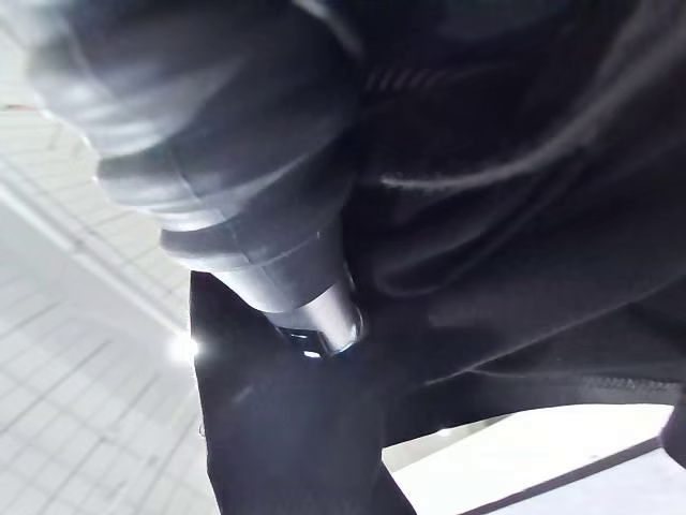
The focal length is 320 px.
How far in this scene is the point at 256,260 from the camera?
6.1 cm

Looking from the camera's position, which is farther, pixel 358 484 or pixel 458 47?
pixel 358 484

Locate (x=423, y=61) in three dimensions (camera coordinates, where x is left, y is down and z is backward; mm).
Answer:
(-18, -41, -64)

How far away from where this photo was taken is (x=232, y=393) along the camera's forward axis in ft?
0.304

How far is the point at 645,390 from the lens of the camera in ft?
0.388

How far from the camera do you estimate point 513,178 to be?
74 mm

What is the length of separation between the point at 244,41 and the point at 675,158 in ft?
0.291

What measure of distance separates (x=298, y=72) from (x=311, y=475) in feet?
0.310

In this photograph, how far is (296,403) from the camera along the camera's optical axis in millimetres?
92

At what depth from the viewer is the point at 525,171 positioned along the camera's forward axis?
0.074 meters

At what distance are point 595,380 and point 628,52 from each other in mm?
113

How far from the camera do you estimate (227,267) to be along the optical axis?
6.2 centimetres

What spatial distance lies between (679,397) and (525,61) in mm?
143

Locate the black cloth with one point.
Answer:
(515, 214)

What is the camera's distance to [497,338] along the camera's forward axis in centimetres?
8.8

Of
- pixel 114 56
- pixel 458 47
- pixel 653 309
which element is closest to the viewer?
pixel 114 56

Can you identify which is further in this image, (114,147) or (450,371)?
(450,371)

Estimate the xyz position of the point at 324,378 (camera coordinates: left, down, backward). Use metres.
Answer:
(0.003, 0.032, -0.094)
